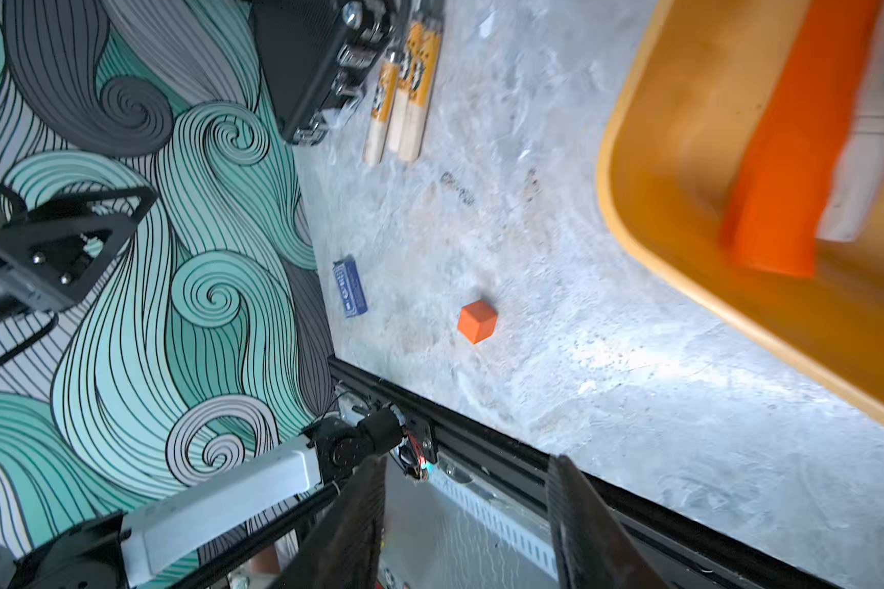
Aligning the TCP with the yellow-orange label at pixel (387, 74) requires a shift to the left.
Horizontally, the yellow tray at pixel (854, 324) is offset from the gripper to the right.
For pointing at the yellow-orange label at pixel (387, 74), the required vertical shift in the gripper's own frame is up.
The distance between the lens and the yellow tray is 17.2 cm.
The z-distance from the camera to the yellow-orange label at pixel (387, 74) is 40.7 cm.
